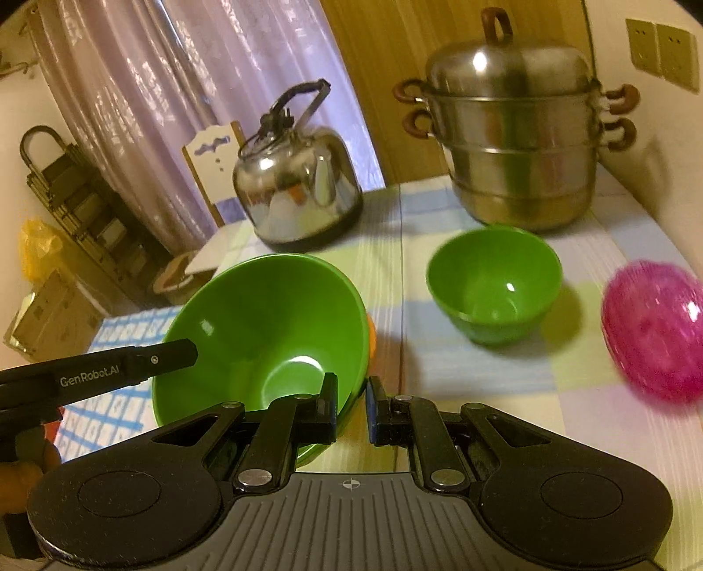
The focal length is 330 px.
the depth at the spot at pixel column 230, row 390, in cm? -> 20.6 cm.
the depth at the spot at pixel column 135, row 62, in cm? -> 109.0 cm.
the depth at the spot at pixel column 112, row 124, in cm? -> 136.7 cm.
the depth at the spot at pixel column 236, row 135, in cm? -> 136.3 cm.
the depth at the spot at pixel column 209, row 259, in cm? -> 149.2 cm.
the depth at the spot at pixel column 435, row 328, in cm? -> 39.6 cm.
